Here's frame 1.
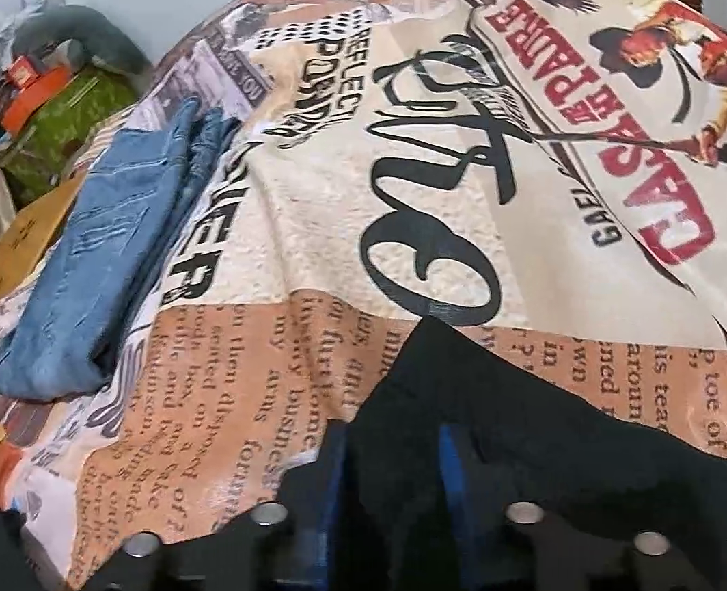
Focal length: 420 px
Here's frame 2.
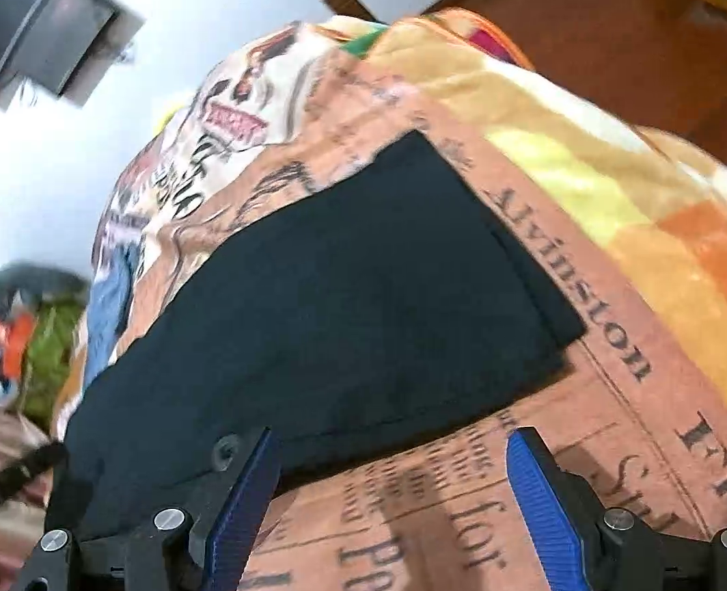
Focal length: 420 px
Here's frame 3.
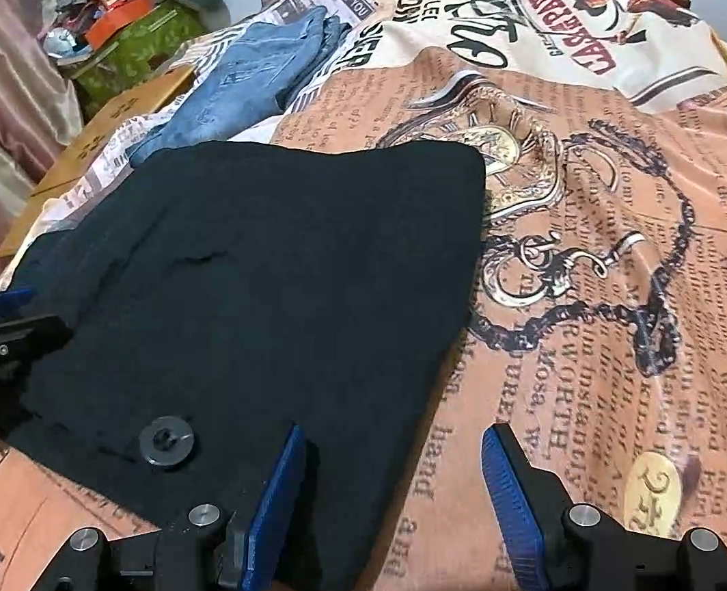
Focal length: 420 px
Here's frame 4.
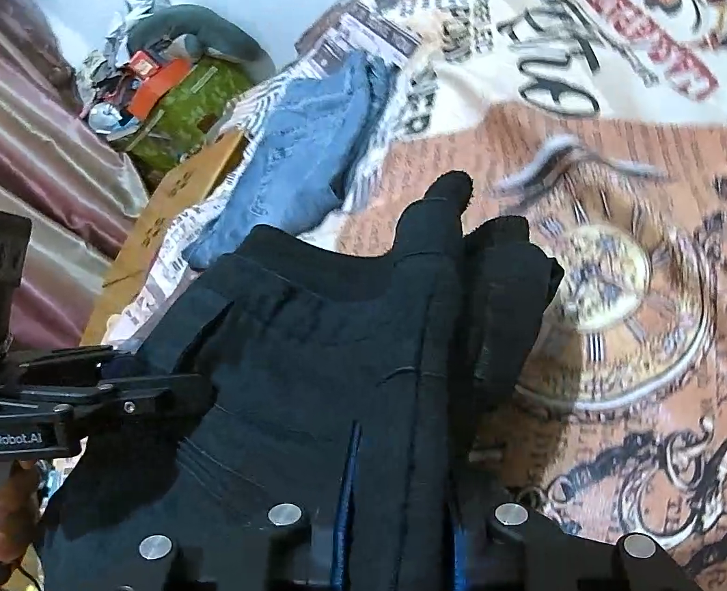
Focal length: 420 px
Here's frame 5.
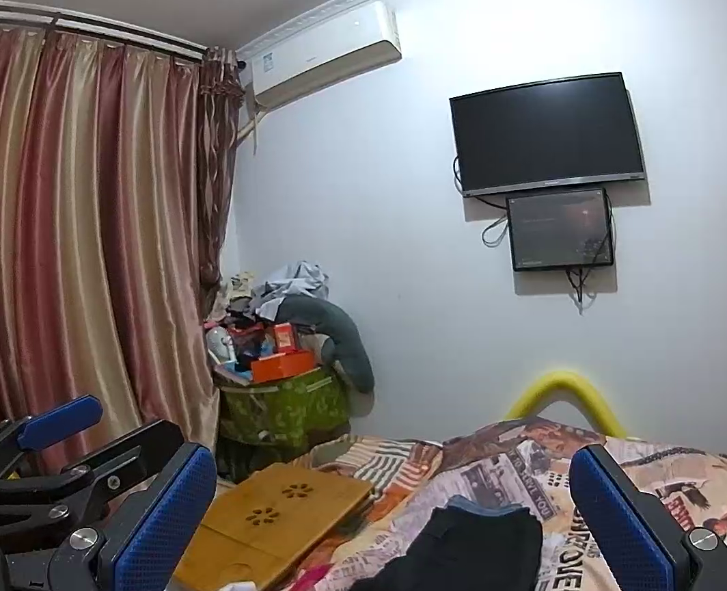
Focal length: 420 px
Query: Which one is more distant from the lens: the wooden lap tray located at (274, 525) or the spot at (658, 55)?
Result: The spot at (658, 55) sits farther back.
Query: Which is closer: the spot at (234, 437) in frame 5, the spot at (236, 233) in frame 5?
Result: It's the spot at (234, 437) in frame 5.
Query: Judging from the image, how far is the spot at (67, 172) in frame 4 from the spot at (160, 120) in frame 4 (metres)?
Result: I'd say 0.498 meters.
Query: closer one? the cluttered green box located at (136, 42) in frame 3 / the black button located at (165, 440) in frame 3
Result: The black button sits closer.
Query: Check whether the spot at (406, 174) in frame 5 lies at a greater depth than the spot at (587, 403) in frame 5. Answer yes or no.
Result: Yes
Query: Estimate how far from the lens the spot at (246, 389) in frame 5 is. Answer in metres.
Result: 1.749 meters or so.
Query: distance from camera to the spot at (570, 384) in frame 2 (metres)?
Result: About 0.140 meters from the camera.
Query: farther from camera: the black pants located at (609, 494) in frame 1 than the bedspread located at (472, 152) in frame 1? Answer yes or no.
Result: No
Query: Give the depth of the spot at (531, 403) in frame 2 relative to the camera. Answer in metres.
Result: Its depth is about 0.145 meters.
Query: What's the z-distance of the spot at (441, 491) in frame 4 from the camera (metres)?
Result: 0.081 meters, roughly.
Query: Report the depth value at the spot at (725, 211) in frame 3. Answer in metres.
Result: Its depth is about 0.189 meters.
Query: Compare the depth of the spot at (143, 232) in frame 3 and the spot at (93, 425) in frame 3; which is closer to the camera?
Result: The closer one is the spot at (93, 425) in frame 3.
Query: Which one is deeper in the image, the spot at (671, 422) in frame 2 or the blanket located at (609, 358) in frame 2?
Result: That's the blanket located at (609, 358) in frame 2.
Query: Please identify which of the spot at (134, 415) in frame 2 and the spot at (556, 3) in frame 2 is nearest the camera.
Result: The spot at (134, 415) in frame 2 is in front.
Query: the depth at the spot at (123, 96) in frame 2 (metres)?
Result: Looks like 1.306 meters.
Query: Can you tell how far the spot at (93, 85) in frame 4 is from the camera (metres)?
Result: Somewhere near 1.510 meters.
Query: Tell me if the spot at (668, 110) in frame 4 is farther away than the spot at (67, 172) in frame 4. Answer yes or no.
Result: No
